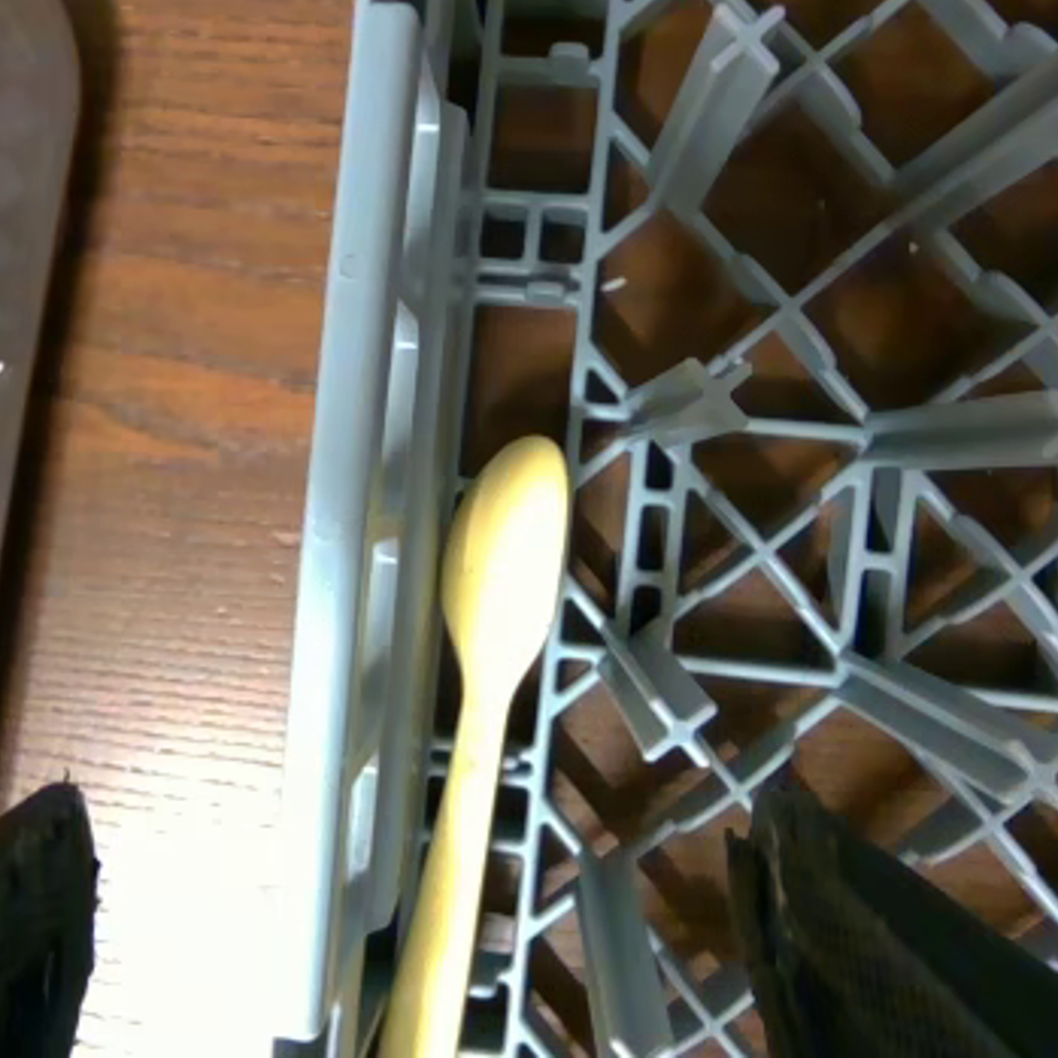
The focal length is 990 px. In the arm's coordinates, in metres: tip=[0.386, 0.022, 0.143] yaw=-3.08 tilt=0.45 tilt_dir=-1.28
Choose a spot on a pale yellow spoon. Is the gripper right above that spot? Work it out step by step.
Pale yellow spoon: pixel (510, 522)
Where the gripper would land: (467, 675)
Error right in the picture: about 0.009 m
Error up in the picture: about 0.034 m
Picture right, in the arm's axes = (cos(yaw), sin(yaw)) = (cos(-3.08), sin(-3.08)) = (-0.998, -0.062)
Picture up, in the arm's axes = (-sin(yaw), cos(yaw)) = (0.062, -0.998)
Move = error right * picture right + error up * picture up = 0.009 * (-0.998, -0.062) + 0.034 * (0.062, -0.998) = (-0.007, -0.034) m
Target = tip + move = (0.386, 0.022) + (-0.007, -0.034) = (0.379, -0.012) m
Length of the move = sqrt((-0.007)^2 + (-0.034)^2) = 0.035 m
Lined up (within 0.02 m)? 0.035 >= 0.02, so no
